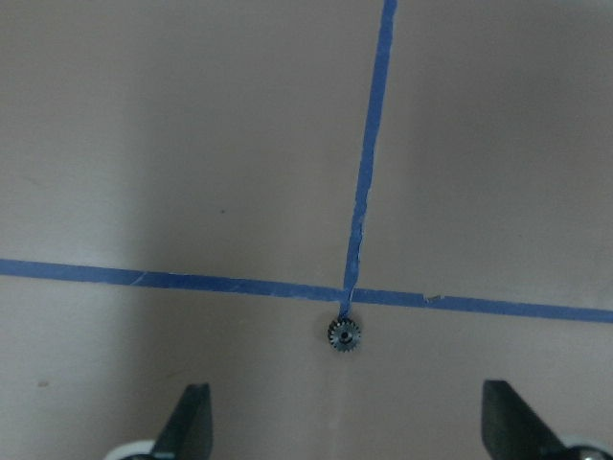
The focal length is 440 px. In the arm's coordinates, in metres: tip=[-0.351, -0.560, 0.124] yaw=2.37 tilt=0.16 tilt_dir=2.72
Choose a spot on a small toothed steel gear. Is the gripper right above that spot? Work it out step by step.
Small toothed steel gear: pixel (343, 333)
Where the gripper would land: (296, 304)
Gap right in the picture: about 0.032 m
Gap up in the picture: about -0.020 m
Picture right, in the arm's axes = (cos(yaw), sin(yaw)) = (cos(2.37), sin(2.37)) = (-0.717, 0.697)
Picture up, in the arm's axes = (-sin(yaw), cos(yaw)) = (-0.697, -0.717)
Move = gap right * picture right + gap up * picture up = 0.032 * (-0.717, 0.697) + (-0.020) * (-0.697, -0.717) = (-0.009, 0.037) m
Goal = tip + move = (-0.351, -0.560) + (-0.009, 0.037) = (-0.360, -0.523) m
Distance to move = sqrt((-0.009)^2 + 0.037^2) = 0.038 m
Lined up (within 0.02 m)? 0.038 >= 0.02, so no
